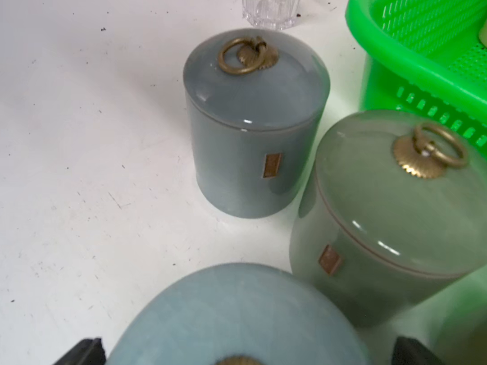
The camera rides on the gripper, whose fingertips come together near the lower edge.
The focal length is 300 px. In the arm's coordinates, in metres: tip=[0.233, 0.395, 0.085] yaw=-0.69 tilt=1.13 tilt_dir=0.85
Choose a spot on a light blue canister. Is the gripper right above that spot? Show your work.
Light blue canister: at (223, 316)
Where the gripper would land: (247, 353)
Gap right in the picture ≈ -0.008 m
Gap up in the picture ≈ 0.006 m
Picture right, in the arm's axes = (cos(yaw), sin(yaw)) = (cos(-0.69), sin(-0.69)) = (0.771, -0.637)
Picture up, in the arm's axes = (-sin(yaw), cos(yaw)) = (0.637, 0.771)
Move = gap right · picture right + gap up · picture up = -0.008 · (0.771, -0.637) + 0.006 · (0.637, 0.771) = (-0.002, 0.010) m
Goal = tip + move = (0.233, 0.395) + (-0.002, 0.010) = (0.231, 0.405) m
Distance to move = √((-0.002)² + 0.010²) = 0.010 m
Lined up (within 0.02 m)? 0.010 < 0.02, so yes
